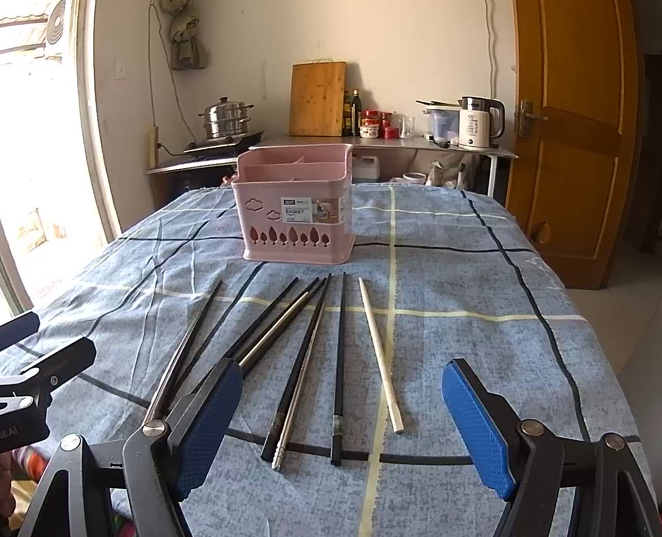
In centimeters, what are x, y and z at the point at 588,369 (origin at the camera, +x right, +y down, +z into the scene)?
(23.1, 8.9, 20.5)

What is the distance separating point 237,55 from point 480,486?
2.113 meters

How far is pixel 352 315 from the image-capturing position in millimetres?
310

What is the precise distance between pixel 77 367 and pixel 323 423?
0.166 m

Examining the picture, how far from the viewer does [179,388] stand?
233 mm

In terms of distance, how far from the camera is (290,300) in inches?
13.44

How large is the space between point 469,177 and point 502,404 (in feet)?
5.676

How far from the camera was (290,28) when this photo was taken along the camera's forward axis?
1.434 meters

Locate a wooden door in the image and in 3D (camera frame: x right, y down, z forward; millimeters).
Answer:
(569, 106), at (1117, -789, 1040)

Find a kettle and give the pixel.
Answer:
(481, 124)

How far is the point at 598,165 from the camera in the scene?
1.128m

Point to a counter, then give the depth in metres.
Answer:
(383, 142), 1.395 metres

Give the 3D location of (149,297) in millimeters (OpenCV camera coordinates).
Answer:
(-232, 34, 356)

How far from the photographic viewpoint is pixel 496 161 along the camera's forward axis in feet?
3.949

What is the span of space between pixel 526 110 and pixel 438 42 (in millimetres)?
633

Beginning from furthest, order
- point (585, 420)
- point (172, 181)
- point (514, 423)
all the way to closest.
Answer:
point (172, 181), point (585, 420), point (514, 423)

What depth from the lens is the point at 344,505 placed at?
148mm

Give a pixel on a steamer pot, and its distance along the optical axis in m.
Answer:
(226, 119), 1.455 m

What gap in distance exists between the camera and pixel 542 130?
3.750 feet

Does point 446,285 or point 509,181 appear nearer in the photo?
point 446,285

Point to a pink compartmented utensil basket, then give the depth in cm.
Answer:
[296,209], 38.4 cm

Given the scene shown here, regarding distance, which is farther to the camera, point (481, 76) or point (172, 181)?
point (172, 181)
